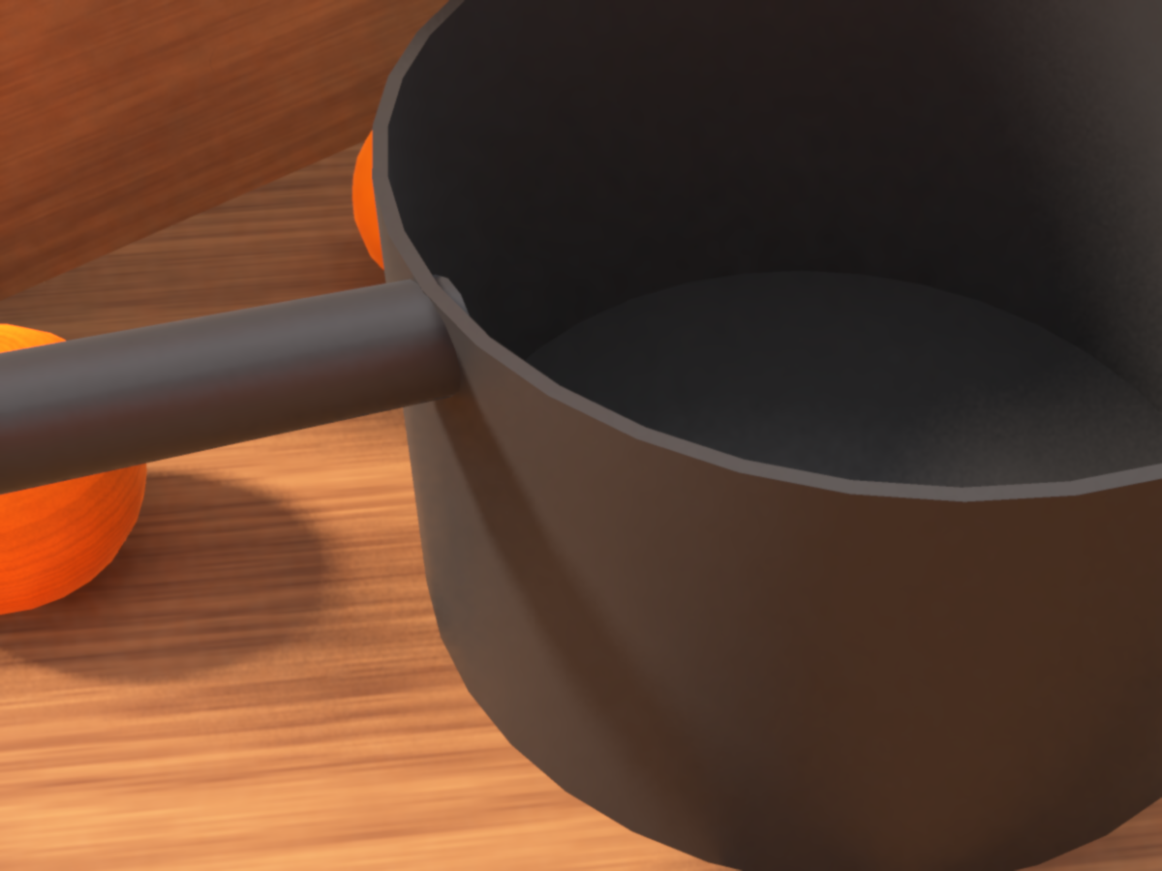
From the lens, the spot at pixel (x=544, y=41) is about 40.6 cm away.
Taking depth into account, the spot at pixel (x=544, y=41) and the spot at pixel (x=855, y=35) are 8.2 cm apart.
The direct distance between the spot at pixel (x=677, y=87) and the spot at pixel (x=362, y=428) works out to 11.6 cm.
